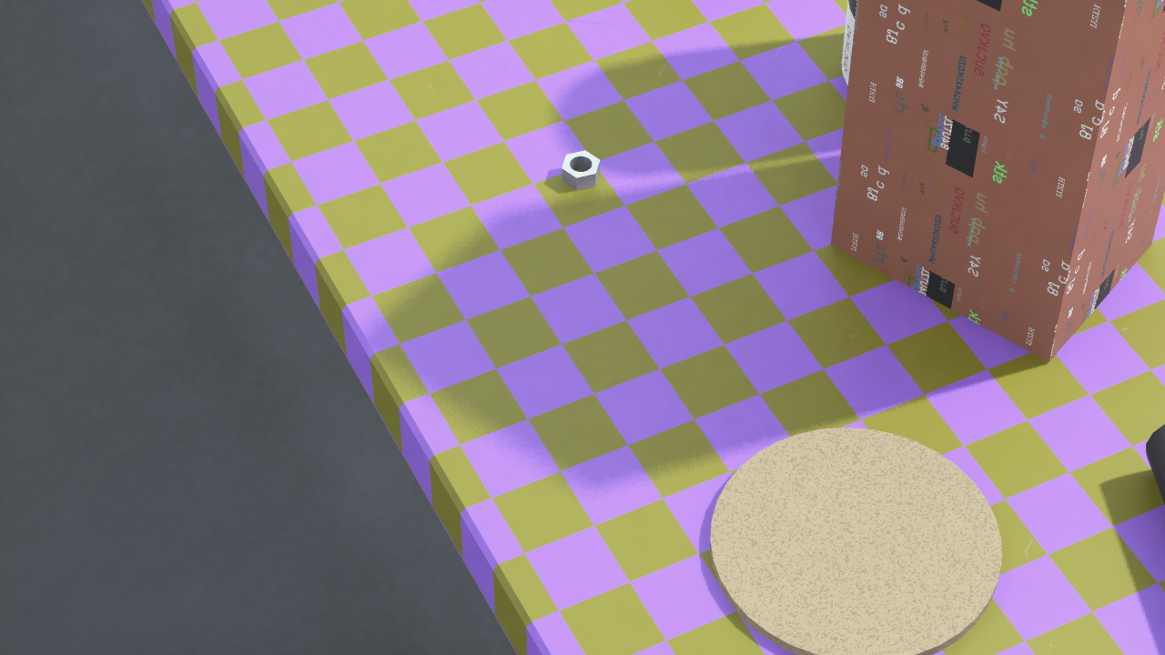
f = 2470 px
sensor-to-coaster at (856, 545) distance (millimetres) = 800
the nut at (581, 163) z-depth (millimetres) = 919
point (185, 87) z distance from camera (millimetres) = 1998
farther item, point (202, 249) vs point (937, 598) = point (202, 249)
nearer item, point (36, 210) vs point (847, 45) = point (847, 45)
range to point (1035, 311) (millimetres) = 845
